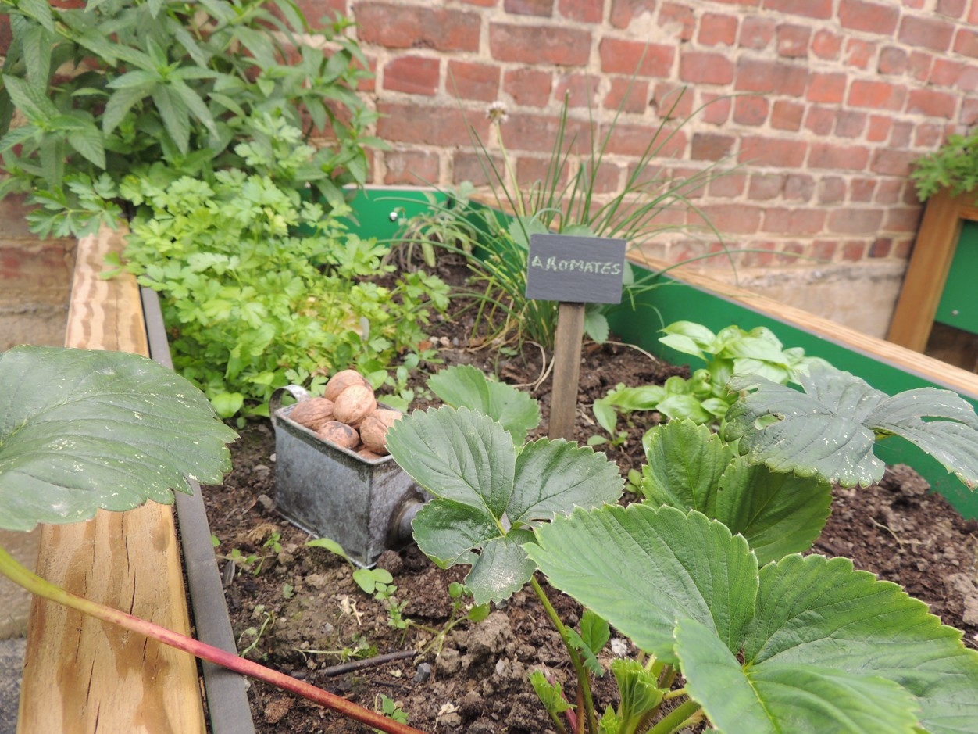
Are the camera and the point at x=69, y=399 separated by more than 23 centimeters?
yep
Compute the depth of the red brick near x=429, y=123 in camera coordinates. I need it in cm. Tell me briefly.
The red brick near x=429, y=123 has a depth from the camera of 148.1 centimeters.
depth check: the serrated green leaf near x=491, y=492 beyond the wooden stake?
nope
